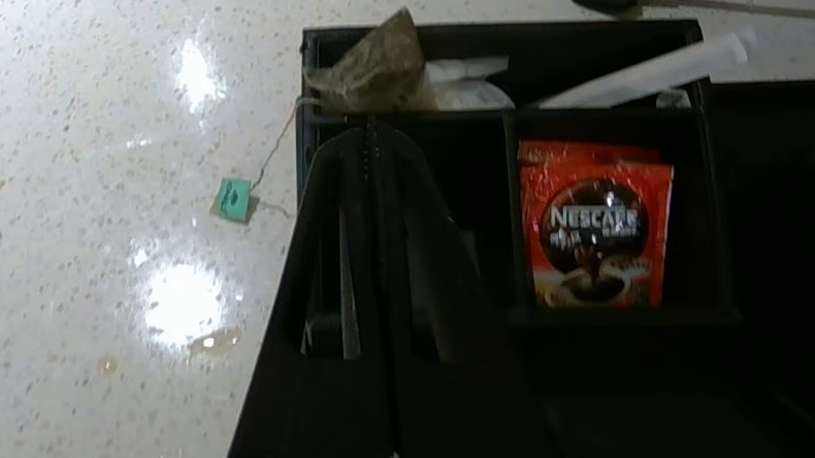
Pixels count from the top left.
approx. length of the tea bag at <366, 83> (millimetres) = 44
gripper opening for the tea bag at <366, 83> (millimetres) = 30
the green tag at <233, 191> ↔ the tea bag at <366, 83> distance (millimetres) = 115
